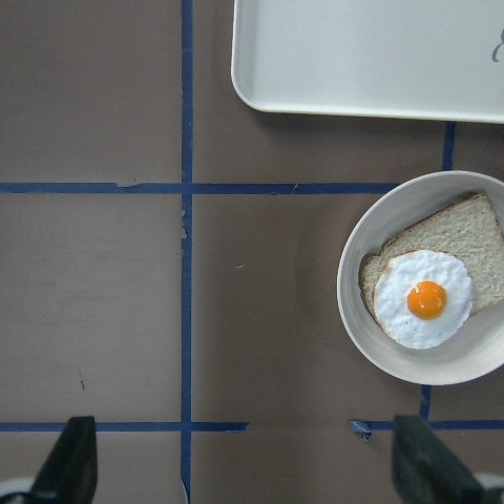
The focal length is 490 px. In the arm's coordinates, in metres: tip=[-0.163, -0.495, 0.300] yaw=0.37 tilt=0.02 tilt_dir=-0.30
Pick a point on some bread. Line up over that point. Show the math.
Bread: pixel (464, 230)
Spot straight below the gripper: (212, 273)
Offset right in the picture ≈ 0.229 m
Offset up in the picture ≈ 0.038 m
Picture right, in the arm's axes = (cos(yaw), sin(yaw)) = (cos(0.37), sin(0.37)) = (0.932, 0.362)
Picture up, in the arm's axes = (-sin(yaw), cos(yaw)) = (-0.362, 0.932)
Move = offset right × picture right + offset up × picture up = 0.229 × (0.932, 0.362) + 0.038 × (-0.362, 0.932) = (0.200, 0.118) m
Target = tip + move = (-0.163, -0.495) + (0.200, 0.118) = (0.037, -0.377) m
Distance to move = √(0.200² + 0.118²) = 0.232 m
Already lined up (within 0.02 m)? 0.232 ≥ 0.02, so no
